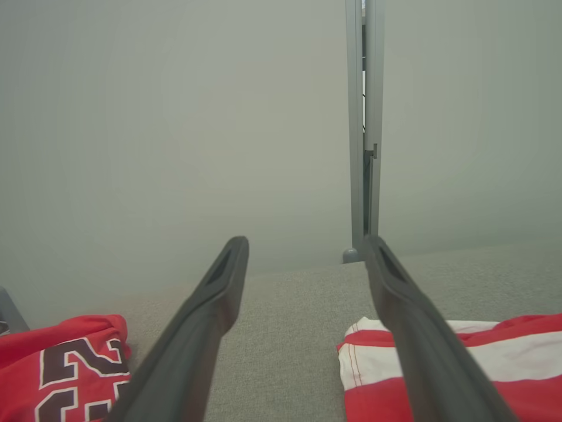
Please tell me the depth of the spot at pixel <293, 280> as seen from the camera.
Its depth is about 44.3 centimeters.
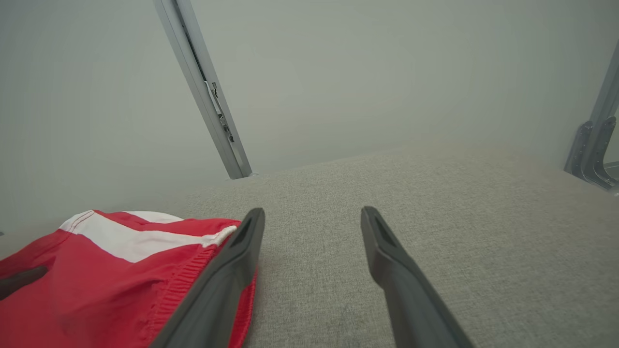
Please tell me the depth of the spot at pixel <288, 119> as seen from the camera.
Its depth is about 65.1 centimeters.
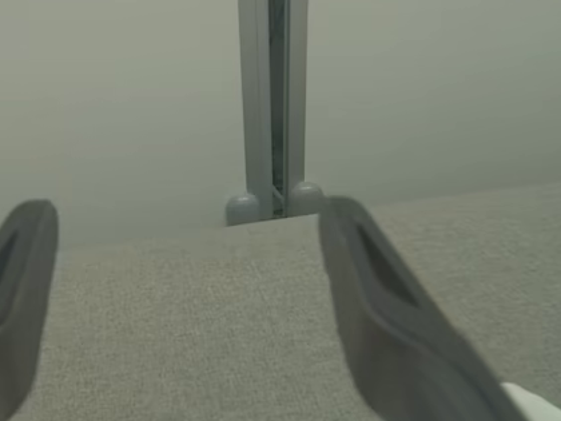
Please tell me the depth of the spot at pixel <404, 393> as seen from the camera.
Its depth is about 8.0 centimeters.
